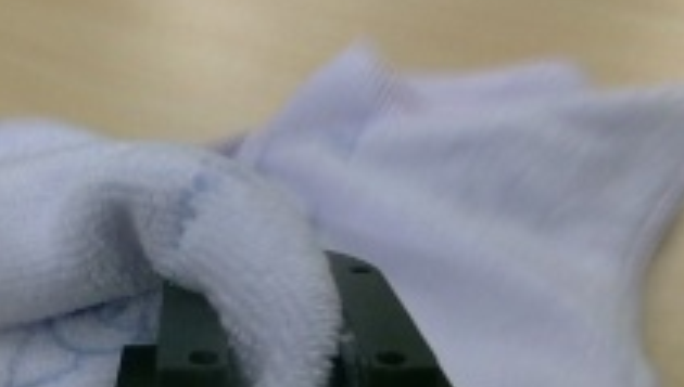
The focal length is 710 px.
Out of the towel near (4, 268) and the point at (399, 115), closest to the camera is the towel near (4, 268).
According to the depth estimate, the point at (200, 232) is 96 mm from the camera.
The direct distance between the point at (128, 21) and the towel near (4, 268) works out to 212 mm.
